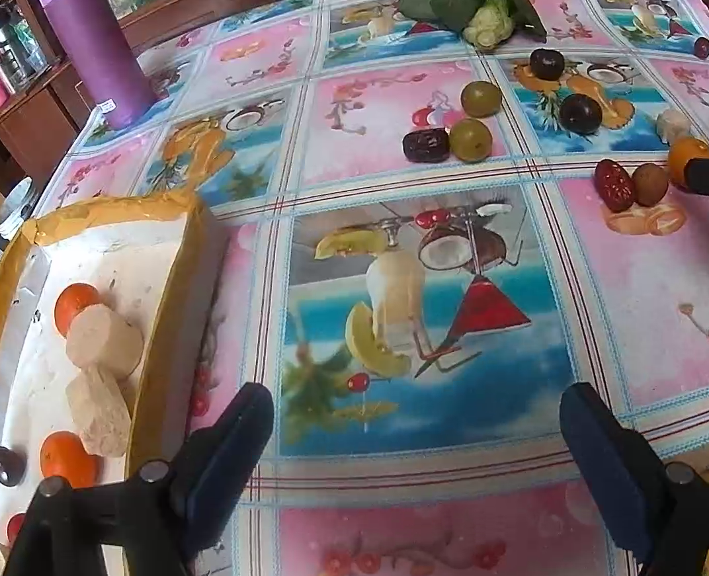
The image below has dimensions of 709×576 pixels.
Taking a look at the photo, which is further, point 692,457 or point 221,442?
point 692,457

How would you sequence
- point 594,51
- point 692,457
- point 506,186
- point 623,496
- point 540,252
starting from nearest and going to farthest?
point 623,496
point 692,457
point 540,252
point 506,186
point 594,51

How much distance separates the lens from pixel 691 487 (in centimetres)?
5.4

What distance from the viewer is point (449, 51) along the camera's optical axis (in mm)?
289

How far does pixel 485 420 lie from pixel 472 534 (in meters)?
0.045

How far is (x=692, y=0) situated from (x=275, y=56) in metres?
0.499

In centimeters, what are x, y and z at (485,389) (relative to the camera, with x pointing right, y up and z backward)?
(5.1, -4.0, -15.0)

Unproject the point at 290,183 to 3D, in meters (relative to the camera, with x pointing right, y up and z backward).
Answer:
(-0.040, 0.062, -0.239)

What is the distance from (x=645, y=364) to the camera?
0.135 m

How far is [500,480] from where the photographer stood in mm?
130

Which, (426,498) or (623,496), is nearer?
(623,496)

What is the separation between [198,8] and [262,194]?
1.142m

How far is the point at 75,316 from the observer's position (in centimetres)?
19.1

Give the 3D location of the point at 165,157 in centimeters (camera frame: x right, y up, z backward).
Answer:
(-15.9, 10.4, -29.8)

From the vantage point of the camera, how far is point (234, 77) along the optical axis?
34.9 cm

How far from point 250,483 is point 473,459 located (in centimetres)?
9.1

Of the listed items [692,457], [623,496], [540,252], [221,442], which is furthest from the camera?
[540,252]

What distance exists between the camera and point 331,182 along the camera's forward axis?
0.754ft

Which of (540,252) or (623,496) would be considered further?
(540,252)

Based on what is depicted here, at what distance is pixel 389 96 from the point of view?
0.266 metres

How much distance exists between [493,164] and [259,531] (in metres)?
0.214

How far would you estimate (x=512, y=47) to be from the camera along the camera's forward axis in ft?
0.908

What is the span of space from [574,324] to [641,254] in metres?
0.056
